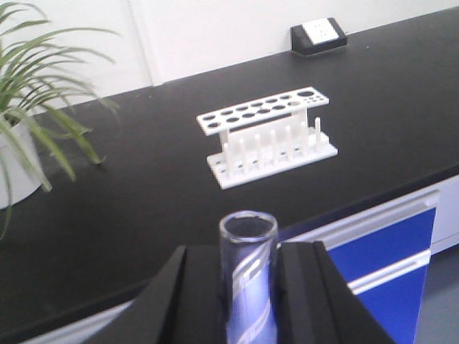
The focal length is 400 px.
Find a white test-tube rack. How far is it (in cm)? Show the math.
Position in the image: (261, 150)
Endpoints: (259, 99), (279, 172)
Apparent span = sqrt((279 - 259)^2 + (172 - 99)^2) = 76 px
Real span ≈ 13.3 cm
Depth = focal length * real span / apparent span = 400 * 13.3 / 76 = 70.0 cm
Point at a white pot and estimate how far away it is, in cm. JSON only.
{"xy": [26, 183], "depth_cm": 69.6}
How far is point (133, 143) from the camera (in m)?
0.83
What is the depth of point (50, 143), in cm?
57.5
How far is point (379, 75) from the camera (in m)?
0.97
